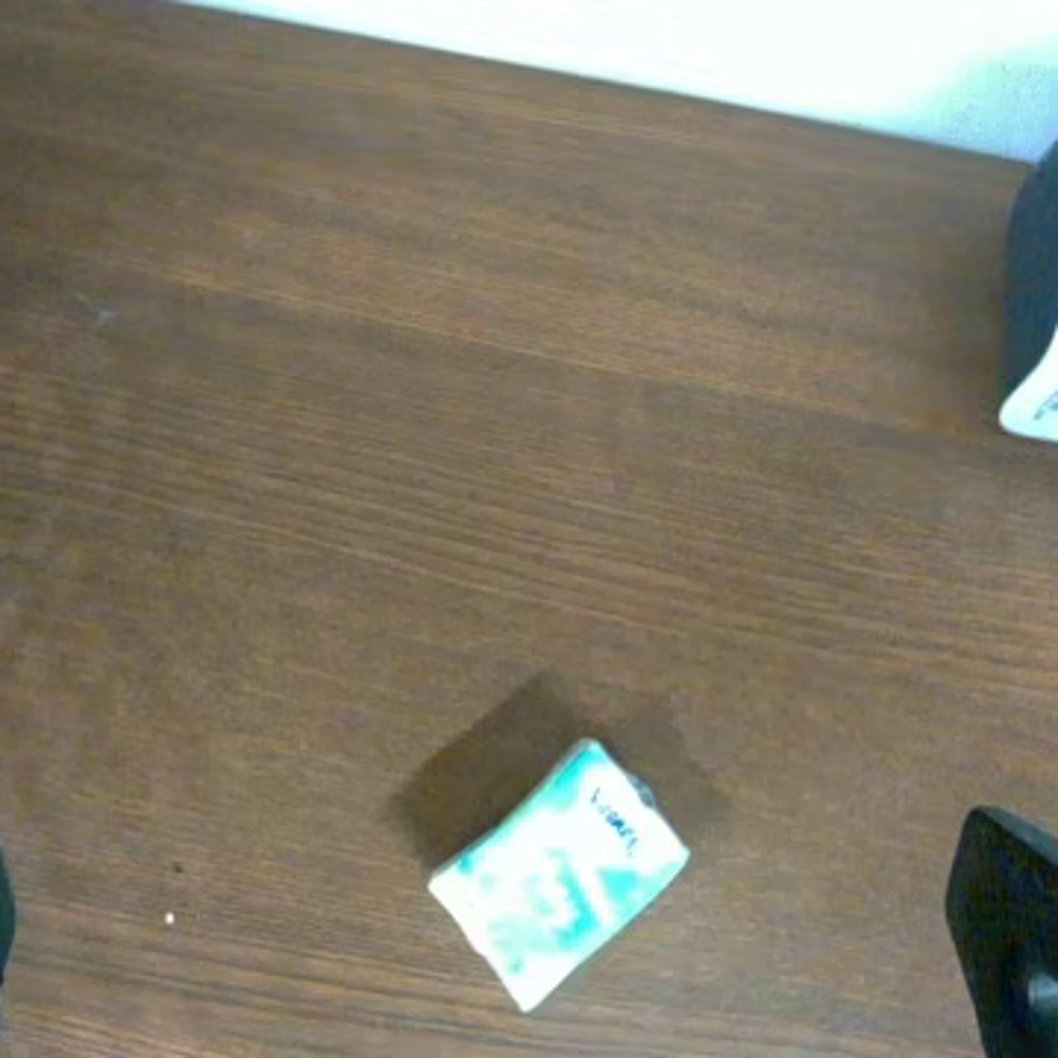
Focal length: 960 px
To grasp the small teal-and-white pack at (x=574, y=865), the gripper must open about 5.1 cm.
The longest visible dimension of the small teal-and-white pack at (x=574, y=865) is 7.7 cm.
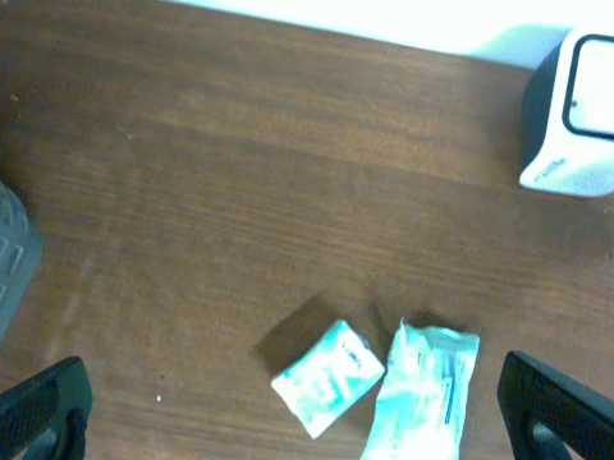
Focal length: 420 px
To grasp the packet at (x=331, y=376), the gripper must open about 5.2 cm.
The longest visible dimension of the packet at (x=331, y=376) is 7.6 cm.
